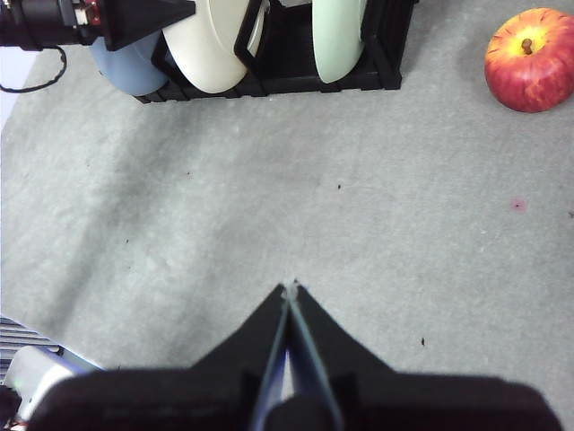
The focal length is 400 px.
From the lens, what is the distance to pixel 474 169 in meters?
0.354

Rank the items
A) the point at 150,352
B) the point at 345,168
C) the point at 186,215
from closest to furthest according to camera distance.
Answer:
the point at 345,168 < the point at 150,352 < the point at 186,215

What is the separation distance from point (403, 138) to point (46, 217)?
57.2 cm

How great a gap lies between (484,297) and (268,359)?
28.4 centimetres

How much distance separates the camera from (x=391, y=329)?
13.57 inches

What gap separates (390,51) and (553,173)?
183mm

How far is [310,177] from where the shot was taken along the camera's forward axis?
1.421 ft

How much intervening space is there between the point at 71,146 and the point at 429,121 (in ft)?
1.920

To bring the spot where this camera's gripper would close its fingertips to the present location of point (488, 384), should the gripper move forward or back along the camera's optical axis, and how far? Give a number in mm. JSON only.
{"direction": "back", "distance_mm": 66}

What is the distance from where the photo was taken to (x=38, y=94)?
807 millimetres

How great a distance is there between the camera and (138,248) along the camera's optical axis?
1.732ft

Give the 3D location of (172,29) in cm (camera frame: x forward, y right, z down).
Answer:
(37.7, -11.3, -17.1)

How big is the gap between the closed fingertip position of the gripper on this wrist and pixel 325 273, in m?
0.270

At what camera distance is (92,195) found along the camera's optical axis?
61.2 centimetres

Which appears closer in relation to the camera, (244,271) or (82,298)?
(244,271)

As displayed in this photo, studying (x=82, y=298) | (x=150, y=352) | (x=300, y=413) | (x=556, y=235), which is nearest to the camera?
(x=300, y=413)

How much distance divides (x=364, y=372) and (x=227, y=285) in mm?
376

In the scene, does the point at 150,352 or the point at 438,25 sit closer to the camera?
the point at 438,25

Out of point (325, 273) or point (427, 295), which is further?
point (325, 273)

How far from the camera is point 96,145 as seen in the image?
0.651 meters

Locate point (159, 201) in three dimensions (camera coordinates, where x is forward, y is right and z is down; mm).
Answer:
(537, -179, -17)

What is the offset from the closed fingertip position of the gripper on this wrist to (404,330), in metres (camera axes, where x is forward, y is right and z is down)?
(0.216, 0.091, 0.068)

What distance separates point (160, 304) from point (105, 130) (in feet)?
1.085

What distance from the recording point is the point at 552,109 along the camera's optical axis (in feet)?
1.113

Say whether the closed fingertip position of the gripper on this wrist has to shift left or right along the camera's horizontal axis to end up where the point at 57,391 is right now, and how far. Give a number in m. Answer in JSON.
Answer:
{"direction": "left", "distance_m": 0.033}

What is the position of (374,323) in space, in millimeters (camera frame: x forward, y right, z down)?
(353, 70, 95)

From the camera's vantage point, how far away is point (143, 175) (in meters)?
0.570
